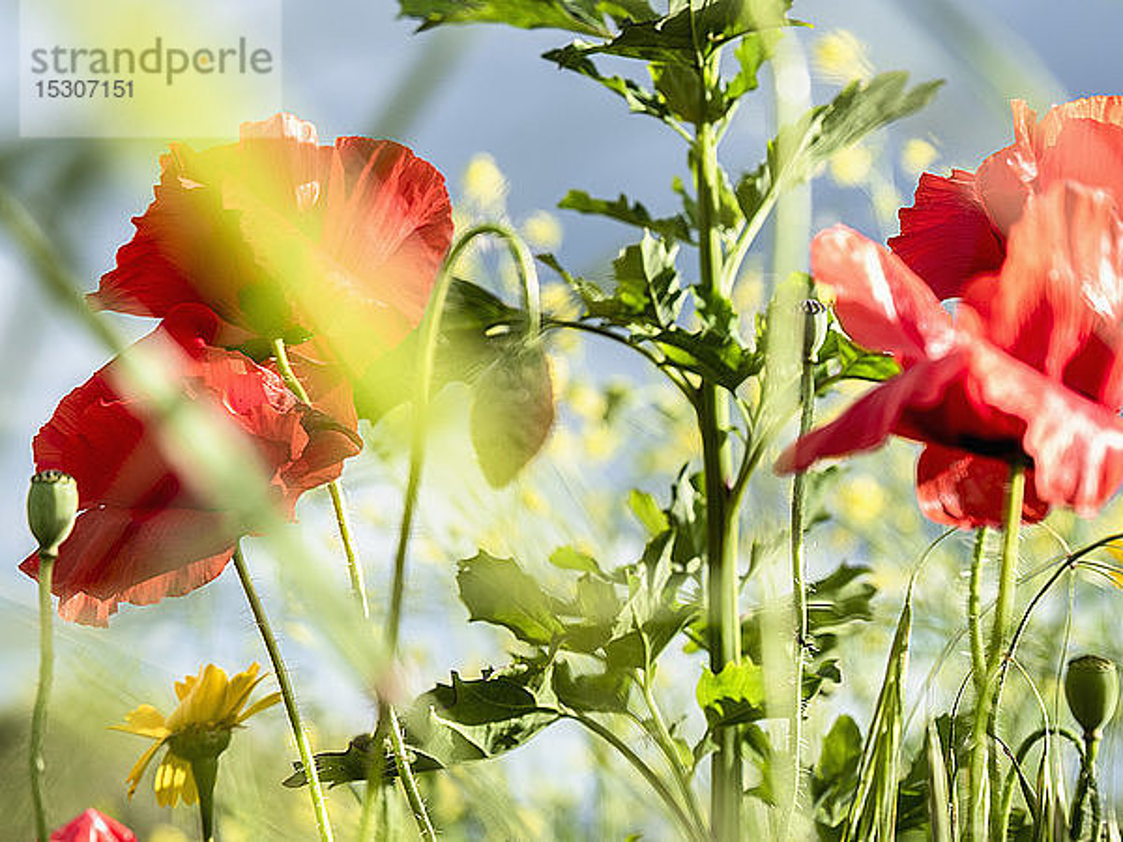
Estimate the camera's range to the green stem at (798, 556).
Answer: 36 cm
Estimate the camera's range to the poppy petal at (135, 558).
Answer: 38 cm
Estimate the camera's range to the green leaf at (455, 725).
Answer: 46 cm
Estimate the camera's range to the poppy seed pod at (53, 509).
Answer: 32 cm
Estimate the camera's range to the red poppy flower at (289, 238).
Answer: 38 cm
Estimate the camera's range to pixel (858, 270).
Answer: 33 cm
